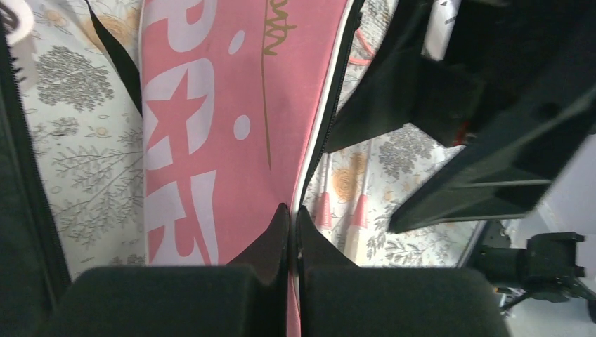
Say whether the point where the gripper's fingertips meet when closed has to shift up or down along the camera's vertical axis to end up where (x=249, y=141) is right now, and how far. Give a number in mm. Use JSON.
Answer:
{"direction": "up", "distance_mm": 37}

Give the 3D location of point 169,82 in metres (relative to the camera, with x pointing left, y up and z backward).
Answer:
(0.106, 0.072, -0.243)

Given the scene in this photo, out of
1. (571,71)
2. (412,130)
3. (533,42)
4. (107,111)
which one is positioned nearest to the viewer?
(571,71)

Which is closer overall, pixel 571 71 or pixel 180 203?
pixel 571 71

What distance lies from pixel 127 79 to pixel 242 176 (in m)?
0.199

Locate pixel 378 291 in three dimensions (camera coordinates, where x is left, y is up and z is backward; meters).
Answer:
(-0.009, -0.013, -0.033)

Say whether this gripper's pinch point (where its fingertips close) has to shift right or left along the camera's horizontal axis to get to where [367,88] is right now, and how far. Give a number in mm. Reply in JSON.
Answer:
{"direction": "right", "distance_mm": 44}

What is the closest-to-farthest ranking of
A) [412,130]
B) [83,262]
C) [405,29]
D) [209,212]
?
[405,29], [209,212], [83,262], [412,130]

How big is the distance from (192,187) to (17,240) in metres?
0.106

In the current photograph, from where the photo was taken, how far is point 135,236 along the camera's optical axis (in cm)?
27.2

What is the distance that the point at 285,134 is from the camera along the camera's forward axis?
0.158m

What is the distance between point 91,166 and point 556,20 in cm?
33.1

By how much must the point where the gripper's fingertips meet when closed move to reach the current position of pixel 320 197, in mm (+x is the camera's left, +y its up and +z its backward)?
(-29, -14, -229)

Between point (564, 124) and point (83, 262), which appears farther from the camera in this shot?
point (83, 262)

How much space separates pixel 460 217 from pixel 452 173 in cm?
3.4

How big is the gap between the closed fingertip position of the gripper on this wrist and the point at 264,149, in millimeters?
42

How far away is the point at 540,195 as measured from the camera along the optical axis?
0.149m

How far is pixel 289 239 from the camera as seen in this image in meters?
0.099

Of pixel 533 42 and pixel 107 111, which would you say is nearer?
pixel 533 42

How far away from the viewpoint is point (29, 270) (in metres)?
0.185

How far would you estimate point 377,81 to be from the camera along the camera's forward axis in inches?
7.19

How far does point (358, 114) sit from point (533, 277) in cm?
41.6

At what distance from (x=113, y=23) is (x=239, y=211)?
0.258m

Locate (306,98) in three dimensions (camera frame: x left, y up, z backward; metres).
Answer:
(-0.003, 0.037, -0.152)

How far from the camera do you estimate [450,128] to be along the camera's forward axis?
19.2 centimetres

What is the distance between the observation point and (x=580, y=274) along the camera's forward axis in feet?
1.252

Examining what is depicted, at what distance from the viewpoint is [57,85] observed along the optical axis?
264 millimetres
